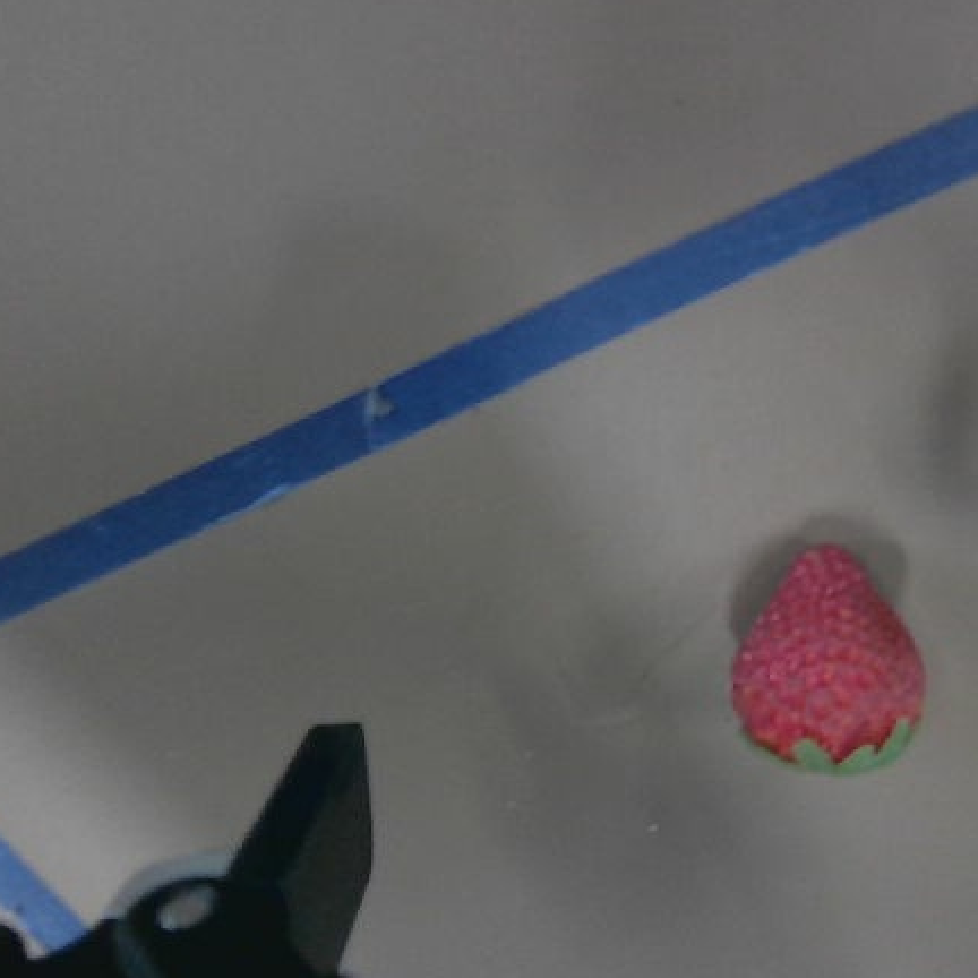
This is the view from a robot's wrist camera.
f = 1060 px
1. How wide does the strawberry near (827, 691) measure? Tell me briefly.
The strawberry near (827, 691) measures 3.0 centimetres across.
